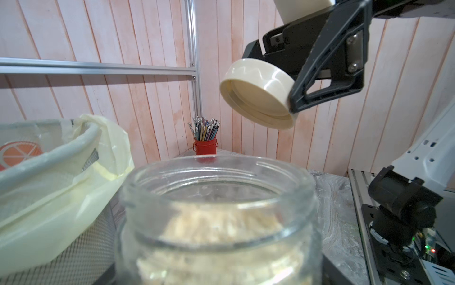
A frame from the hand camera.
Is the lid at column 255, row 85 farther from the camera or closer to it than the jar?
Farther
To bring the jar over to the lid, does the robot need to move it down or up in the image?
Up
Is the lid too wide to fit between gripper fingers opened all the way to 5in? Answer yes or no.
No
